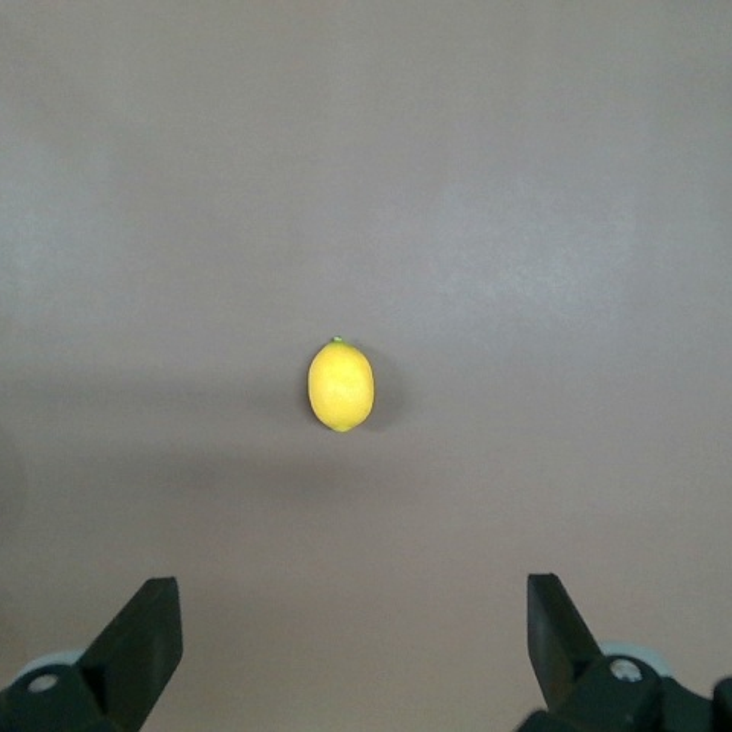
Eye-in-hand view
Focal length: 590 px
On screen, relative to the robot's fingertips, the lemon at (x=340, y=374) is higher.
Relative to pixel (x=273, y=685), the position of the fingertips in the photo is higher.
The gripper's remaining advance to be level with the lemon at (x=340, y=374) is 15.9 inches.
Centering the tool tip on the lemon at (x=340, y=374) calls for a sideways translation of 1.4 inches left.
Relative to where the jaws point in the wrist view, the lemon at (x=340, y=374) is 0.3 inches up.
